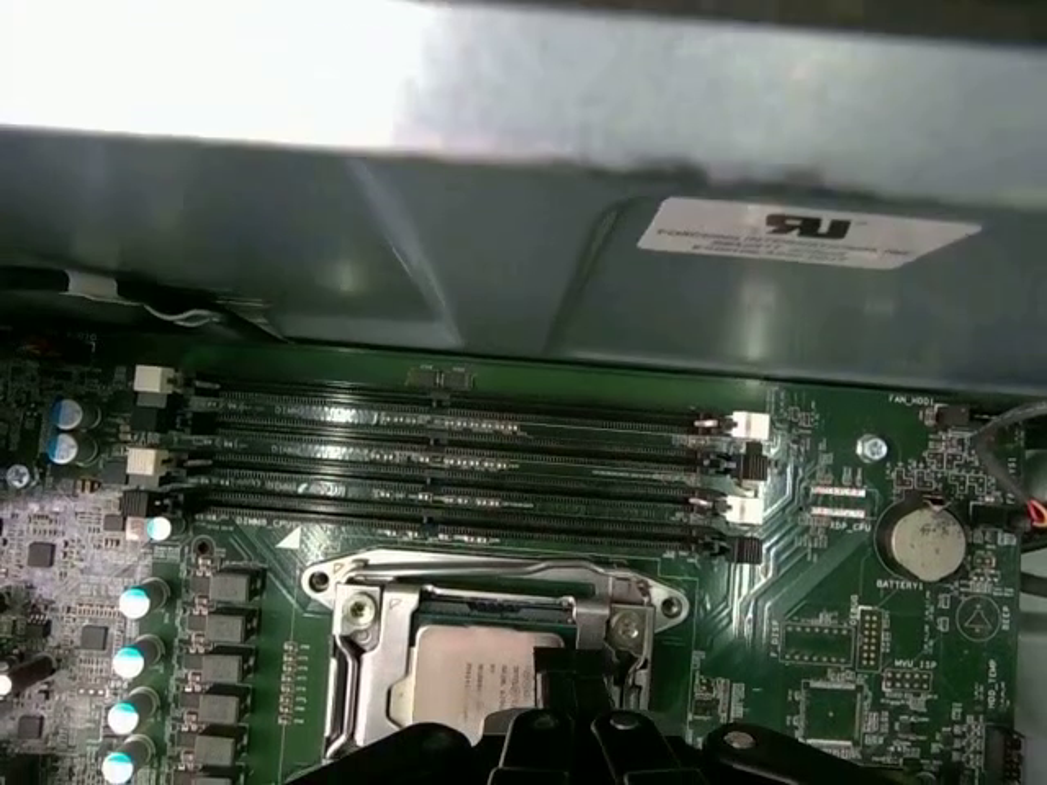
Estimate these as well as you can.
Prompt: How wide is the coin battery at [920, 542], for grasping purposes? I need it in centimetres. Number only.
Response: 2.3

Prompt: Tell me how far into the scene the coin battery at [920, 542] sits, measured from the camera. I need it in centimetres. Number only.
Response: 16.9

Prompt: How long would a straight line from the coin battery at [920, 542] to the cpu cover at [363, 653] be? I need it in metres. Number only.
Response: 0.149

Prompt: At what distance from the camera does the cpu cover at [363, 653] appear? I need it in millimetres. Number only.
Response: 167

